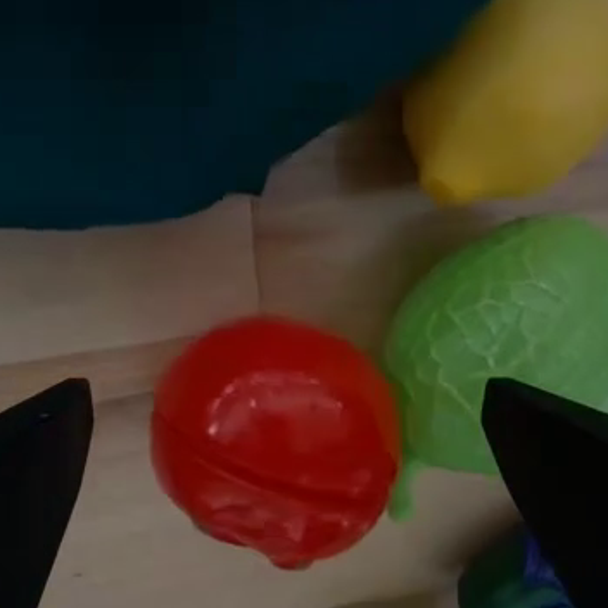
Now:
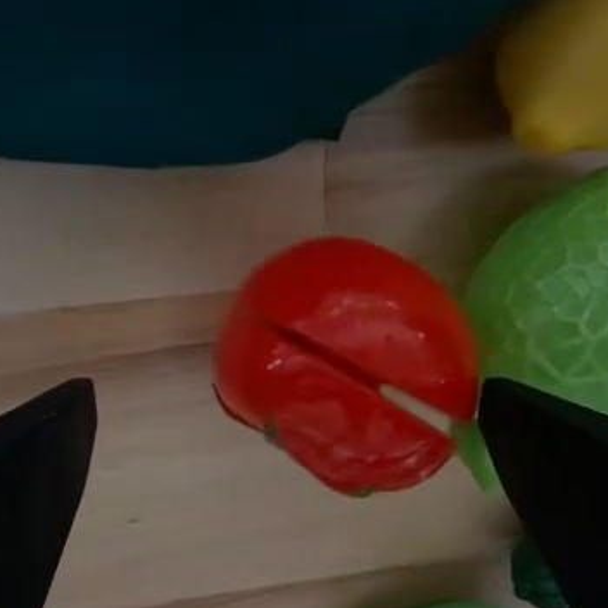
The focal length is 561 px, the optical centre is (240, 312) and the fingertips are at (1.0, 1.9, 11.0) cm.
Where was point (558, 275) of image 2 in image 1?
[475, 310]
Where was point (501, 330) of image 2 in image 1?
[414, 359]
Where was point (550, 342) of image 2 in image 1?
[461, 373]
